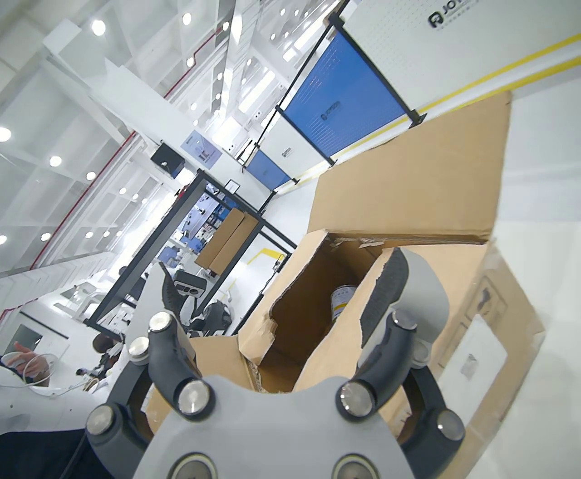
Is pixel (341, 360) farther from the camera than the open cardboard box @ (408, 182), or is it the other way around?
open cardboard box @ (408, 182)
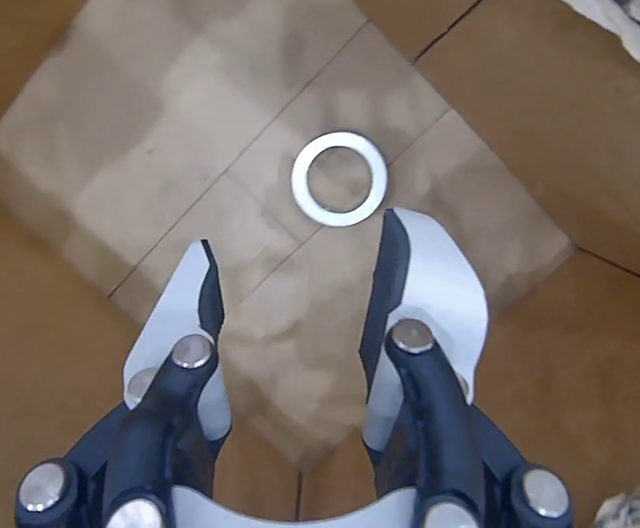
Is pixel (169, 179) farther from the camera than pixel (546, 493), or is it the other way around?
pixel (169, 179)
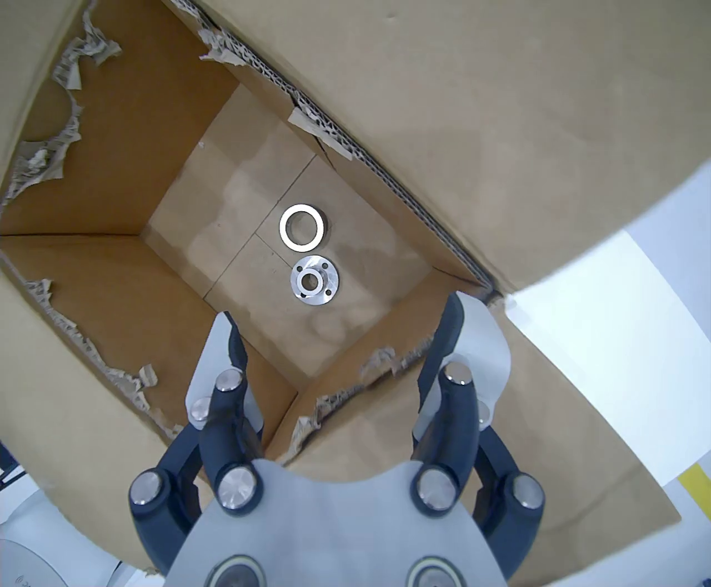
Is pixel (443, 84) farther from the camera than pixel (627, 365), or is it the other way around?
pixel (627, 365)
